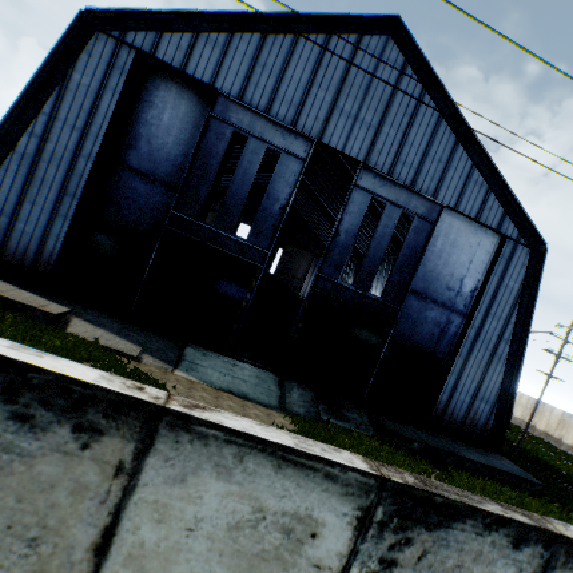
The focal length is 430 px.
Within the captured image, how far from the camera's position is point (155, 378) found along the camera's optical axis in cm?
1415

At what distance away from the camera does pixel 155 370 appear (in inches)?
615

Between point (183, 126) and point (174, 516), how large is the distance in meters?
19.6

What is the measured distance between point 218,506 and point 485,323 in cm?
2214

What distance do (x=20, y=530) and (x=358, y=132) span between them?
20.4 metres

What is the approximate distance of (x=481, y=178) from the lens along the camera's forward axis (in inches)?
827

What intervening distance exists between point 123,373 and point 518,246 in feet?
63.7

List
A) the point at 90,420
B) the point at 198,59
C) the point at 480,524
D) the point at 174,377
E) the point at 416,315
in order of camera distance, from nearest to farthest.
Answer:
the point at 90,420
the point at 480,524
the point at 174,377
the point at 198,59
the point at 416,315

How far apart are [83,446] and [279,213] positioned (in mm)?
18057

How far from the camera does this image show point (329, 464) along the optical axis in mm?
2159

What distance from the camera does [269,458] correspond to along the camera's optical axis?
211 cm

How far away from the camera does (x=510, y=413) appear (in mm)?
21544

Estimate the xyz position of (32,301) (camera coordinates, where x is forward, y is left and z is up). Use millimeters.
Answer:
(15875, 9038, -581)

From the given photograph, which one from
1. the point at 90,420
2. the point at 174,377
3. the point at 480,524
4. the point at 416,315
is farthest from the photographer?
the point at 416,315

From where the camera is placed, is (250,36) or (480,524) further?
(250,36)

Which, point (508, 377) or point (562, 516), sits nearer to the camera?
point (562, 516)

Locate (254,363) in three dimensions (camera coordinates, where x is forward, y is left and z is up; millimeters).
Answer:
(19903, 1441, -3666)

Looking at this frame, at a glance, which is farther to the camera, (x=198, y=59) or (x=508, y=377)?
(x=508, y=377)

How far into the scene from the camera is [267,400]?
1703cm

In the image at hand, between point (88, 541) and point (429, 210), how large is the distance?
20714 mm

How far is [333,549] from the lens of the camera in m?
2.19

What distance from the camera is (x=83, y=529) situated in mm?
2005

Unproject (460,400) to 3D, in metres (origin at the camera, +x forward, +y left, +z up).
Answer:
(21.49, -9.13, -5.96)
